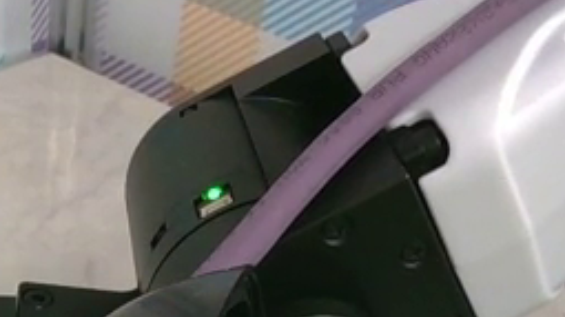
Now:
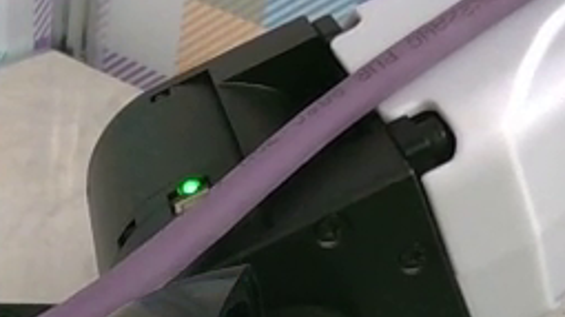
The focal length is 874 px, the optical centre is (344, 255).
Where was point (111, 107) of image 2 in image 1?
[114, 111]
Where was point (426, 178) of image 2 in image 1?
[422, 181]
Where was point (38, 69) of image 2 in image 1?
[36, 72]
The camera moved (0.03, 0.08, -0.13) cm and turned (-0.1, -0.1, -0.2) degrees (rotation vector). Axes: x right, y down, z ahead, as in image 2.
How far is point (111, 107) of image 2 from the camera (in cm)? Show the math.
Match in image 1: (114, 111)
Lens distortion: small
Without the rotation = (114, 111) rotated by (0.1, 0.1, 0.2) degrees = (116, 109)
Parallax in x = 116 - 111 = 5 px, too small to triangulate
Depth ≈ 77.8 cm
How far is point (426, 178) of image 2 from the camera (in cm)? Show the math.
Match in image 1: (422, 181)
Lens distortion: small
Without the rotation = (422, 181) rotated by (0.1, 0.1, 0.2) degrees = (424, 180)
Parallax in x = 424 - 426 = -2 px, too small to triangulate
Depth ≈ 14.3 cm
